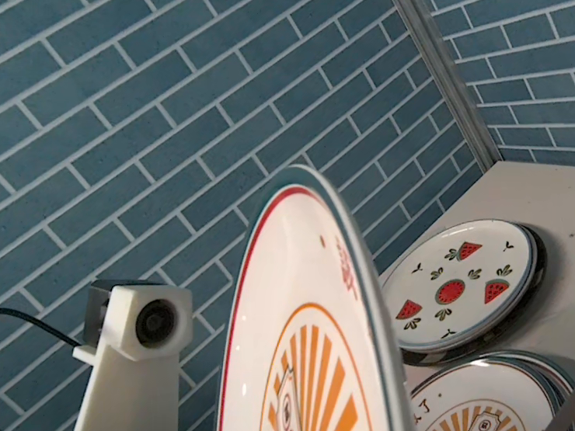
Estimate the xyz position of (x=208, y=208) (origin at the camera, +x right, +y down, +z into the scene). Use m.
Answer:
(-0.100, -0.009, 0.789)

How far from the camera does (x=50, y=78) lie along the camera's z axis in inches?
28.31

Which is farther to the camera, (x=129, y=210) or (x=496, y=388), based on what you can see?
(x=129, y=210)

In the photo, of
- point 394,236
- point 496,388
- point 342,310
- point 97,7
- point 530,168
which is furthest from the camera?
point 394,236

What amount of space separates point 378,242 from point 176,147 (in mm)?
343

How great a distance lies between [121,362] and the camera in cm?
24.7

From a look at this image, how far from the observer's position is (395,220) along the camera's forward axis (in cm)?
88.0

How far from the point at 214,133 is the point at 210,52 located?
0.104 m

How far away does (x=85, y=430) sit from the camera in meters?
0.239

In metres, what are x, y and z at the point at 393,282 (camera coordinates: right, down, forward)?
(0.148, 0.086, 0.697)

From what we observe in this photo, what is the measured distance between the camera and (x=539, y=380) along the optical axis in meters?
0.422

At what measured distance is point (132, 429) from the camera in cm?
24.6

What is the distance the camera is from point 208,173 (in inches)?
30.86

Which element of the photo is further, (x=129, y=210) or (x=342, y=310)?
(x=129, y=210)

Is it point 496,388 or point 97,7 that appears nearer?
point 496,388

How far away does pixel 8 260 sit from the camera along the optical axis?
0.731m

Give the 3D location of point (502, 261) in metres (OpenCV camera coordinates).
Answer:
(0.258, 0.053, 0.587)

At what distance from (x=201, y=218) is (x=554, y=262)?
482 millimetres

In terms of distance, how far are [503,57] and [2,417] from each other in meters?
0.798

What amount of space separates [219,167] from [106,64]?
18.2 centimetres

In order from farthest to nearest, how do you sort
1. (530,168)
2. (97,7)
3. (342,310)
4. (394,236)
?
(394,236)
(530,168)
(97,7)
(342,310)

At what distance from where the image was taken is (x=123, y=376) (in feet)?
0.809

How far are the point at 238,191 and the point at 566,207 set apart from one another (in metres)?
0.463
